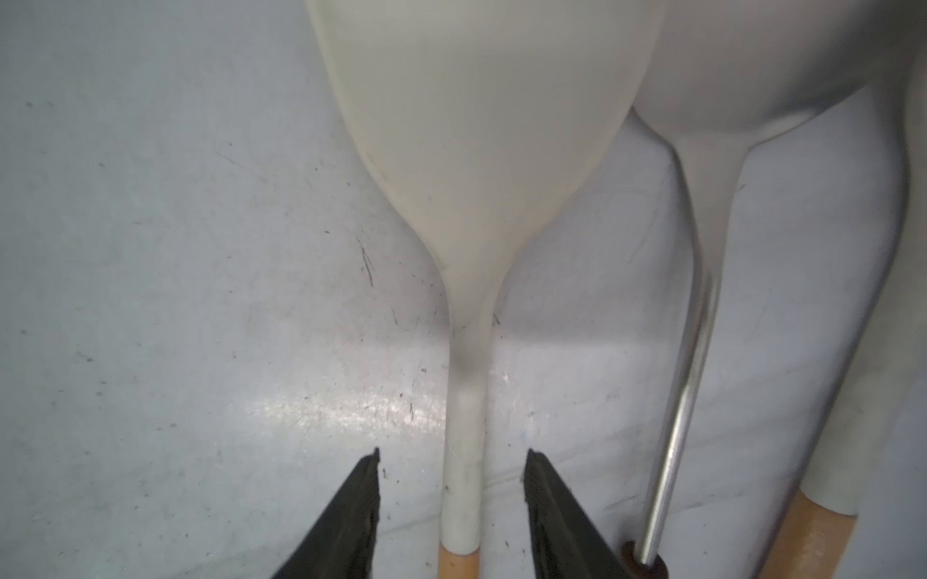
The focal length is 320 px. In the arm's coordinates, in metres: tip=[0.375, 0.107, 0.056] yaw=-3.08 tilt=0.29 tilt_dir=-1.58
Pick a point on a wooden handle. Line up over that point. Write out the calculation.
Wooden handle: at (816, 531)
Going straight down, the gripper lands at: (450, 412)
Error right in the image ≈ 0.150 m
Error up in the image ≈ -0.046 m
Image right, in the arm's axes = (cos(yaw), sin(yaw)) = (cos(-3.08), sin(-3.08)) = (-0.998, -0.062)
Image up, in the arm's axes = (-sin(yaw), cos(yaw)) = (0.062, -0.998)
Move = error right × image right + error up × image up = 0.150 × (-0.998, -0.062) + (-0.046) × (0.062, -0.998) = (-0.153, 0.037) m
Target = tip + move = (0.375, 0.107) + (-0.153, 0.037) = (0.222, 0.144) m
Length of the move = √((-0.153)² + 0.037²) = 0.157 m
Already lined up (within 0.02 m)? 0.157 ≥ 0.02, so no
